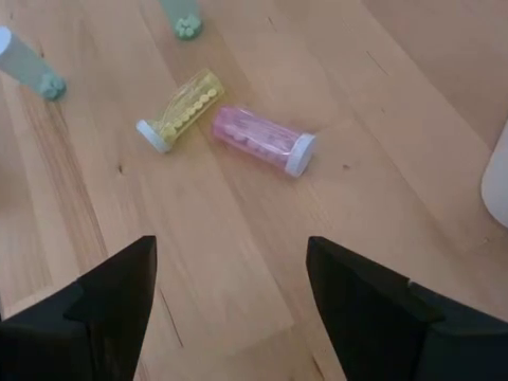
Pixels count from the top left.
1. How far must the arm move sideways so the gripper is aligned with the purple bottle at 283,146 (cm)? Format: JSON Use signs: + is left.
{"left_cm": -3.5}
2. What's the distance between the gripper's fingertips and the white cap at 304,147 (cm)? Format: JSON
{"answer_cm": 10.8}
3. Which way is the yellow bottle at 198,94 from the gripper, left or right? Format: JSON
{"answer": "left"}
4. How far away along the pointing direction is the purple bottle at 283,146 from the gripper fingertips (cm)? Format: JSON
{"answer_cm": 10.5}
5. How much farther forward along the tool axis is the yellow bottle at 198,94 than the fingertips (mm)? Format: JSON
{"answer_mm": 157}
